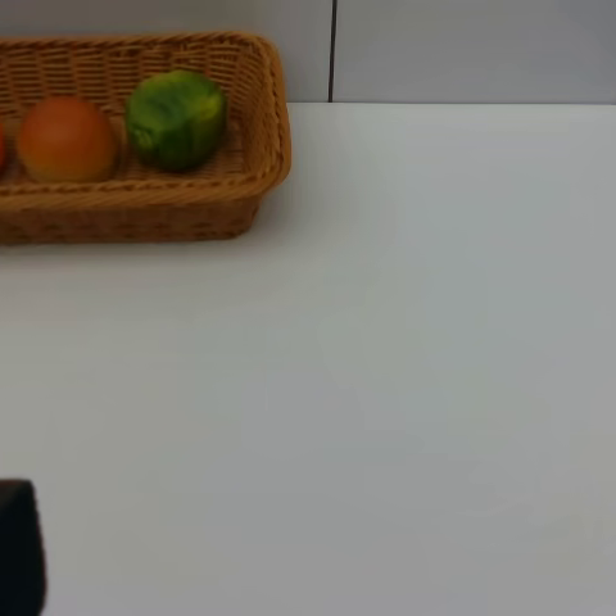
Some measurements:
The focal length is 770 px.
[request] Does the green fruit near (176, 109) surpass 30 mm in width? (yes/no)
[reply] Yes
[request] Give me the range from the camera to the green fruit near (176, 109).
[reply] 0.515 m
